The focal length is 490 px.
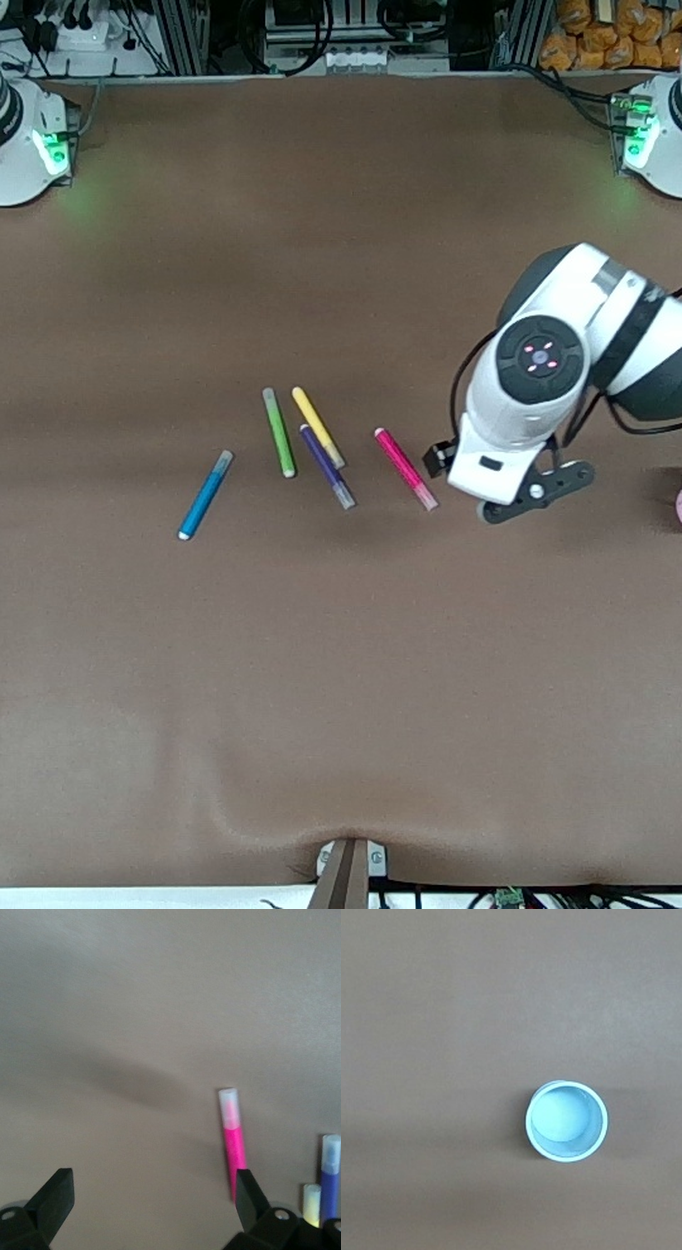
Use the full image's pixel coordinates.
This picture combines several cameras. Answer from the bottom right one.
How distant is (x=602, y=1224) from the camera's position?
62.6 centimetres

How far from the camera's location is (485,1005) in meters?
0.63

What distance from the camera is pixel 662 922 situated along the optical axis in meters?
0.61

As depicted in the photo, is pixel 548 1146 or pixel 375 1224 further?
pixel 375 1224

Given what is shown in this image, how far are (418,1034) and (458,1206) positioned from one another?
9.14 inches

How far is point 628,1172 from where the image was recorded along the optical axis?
0.62 metres

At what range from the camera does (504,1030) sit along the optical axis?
62.8 centimetres

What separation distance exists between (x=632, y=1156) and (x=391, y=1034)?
35.1cm

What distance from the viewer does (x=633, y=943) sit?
2.017 feet

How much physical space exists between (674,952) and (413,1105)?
385mm

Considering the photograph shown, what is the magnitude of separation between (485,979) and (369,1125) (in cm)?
24.3

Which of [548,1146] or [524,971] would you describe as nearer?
[548,1146]

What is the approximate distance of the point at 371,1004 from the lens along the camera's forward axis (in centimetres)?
63.7

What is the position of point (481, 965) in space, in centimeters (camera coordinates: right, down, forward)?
(-3.7, -14.2, 62.7)

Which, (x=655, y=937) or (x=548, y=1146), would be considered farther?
(x=655, y=937)

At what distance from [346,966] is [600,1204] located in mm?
450

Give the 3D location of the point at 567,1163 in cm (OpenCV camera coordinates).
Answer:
(7.4, 11.0, 62.7)

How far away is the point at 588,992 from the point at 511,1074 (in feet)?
0.47

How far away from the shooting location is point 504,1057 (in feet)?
2.06

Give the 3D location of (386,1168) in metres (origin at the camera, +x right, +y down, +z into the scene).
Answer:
(-0.166, 0.118, 0.641)

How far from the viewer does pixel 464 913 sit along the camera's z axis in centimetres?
62.7
